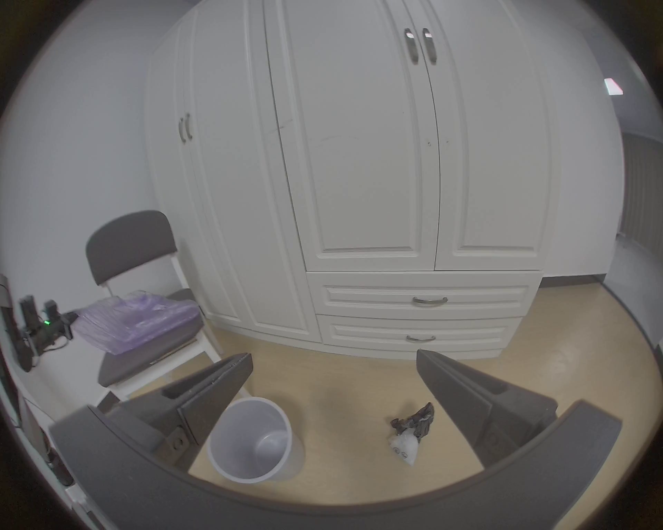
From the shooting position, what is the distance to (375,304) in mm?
575

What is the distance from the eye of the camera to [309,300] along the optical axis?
2.121 feet

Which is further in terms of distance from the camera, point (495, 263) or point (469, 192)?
point (495, 263)

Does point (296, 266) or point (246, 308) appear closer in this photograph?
point (296, 266)

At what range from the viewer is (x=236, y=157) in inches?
18.36

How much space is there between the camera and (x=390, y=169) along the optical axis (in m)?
0.390

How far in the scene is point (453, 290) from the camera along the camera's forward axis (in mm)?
475

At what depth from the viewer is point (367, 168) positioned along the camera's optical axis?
1.322 feet

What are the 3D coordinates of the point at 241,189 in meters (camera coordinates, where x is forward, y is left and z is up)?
(0.514, 0.291, 0.245)

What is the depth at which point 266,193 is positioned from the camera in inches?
19.68

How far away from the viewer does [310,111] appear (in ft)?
1.196

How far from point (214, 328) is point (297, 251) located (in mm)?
931

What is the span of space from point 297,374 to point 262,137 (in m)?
0.886

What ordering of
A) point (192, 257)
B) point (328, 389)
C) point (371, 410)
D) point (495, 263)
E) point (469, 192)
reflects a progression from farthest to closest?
point (192, 257), point (328, 389), point (371, 410), point (495, 263), point (469, 192)

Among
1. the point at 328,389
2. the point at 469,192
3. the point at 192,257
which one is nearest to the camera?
the point at 469,192

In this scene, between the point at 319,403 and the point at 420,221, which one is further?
the point at 319,403

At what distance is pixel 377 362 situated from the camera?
702 mm

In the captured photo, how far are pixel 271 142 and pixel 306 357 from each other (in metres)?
0.855

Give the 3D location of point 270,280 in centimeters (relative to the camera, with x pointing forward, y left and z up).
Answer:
(65.6, 23.0, -5.6)

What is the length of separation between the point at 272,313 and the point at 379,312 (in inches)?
17.78

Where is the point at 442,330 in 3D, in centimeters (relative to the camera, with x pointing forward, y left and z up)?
(55.5, -39.9, -23.2)

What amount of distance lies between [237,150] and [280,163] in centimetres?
16.6

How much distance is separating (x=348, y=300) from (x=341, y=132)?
49.7cm
